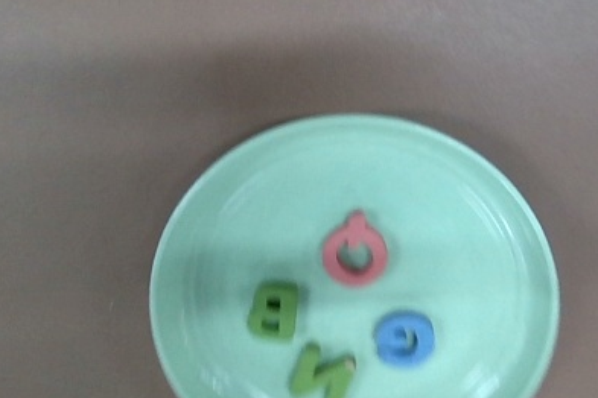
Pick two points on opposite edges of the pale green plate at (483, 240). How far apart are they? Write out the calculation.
Real size ≈ 19.8 cm
Edge pixels: (149, 303), (559, 303)
Size in the image = 559 − 149 = 410 px
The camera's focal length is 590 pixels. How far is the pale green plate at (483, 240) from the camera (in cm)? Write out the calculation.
Depth = focal length × real size / size in the image = 590 × 19.8 / 410 = 28.5 cm
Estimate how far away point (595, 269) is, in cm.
30.4
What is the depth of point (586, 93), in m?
0.278
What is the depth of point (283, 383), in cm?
31.8
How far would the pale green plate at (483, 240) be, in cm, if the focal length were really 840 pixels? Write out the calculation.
Depth = focal length × real size / size in the image = 840 × 19.8 / 410 = 40.6 cm
